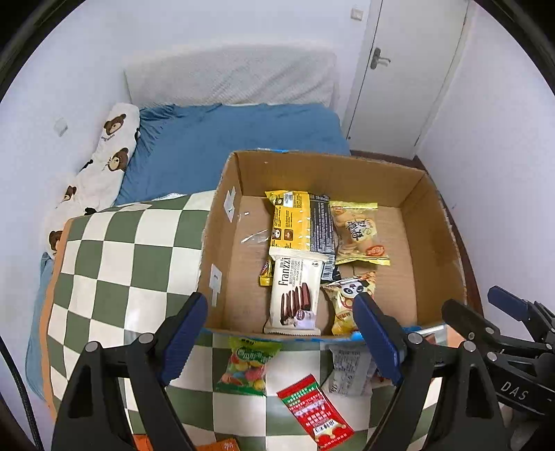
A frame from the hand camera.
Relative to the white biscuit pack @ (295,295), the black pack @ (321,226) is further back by 6 cm.
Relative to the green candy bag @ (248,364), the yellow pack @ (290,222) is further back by 7 cm.
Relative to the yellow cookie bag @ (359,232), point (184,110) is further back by 85 cm.
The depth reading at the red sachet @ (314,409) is 22 cm.
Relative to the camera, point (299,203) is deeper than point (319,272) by 6 cm.
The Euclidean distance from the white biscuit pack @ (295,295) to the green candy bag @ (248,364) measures 12 cm.
